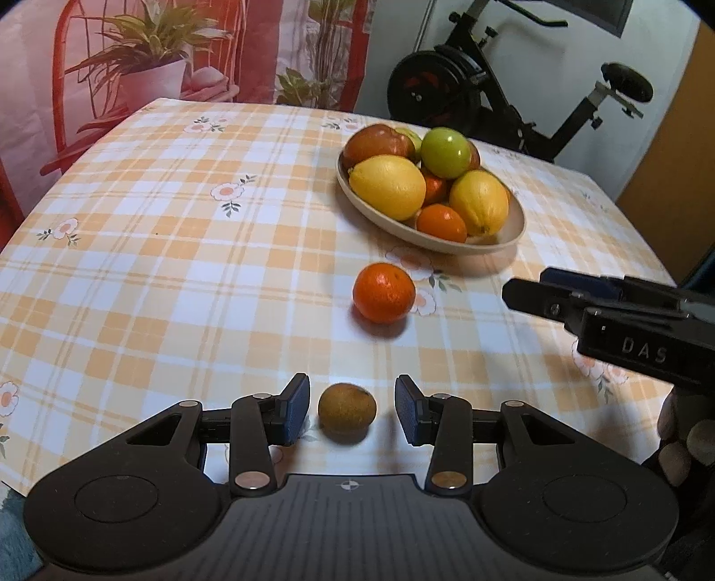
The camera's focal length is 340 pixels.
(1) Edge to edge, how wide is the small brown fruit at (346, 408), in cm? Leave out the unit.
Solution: 2.9
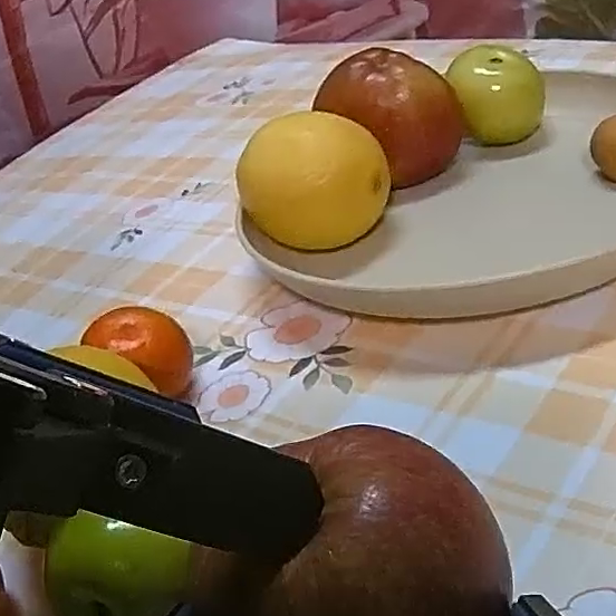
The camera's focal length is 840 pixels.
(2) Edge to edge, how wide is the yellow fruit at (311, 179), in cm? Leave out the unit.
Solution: 6.0
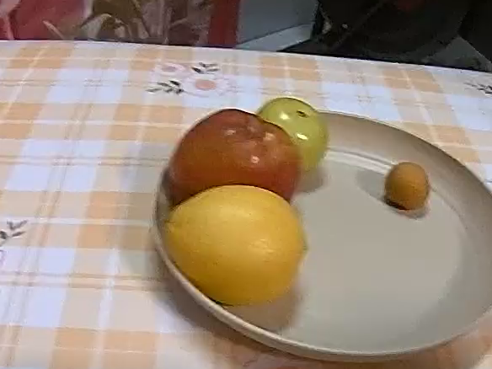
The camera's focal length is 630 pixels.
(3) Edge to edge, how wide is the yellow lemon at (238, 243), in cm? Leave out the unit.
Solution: 6.3
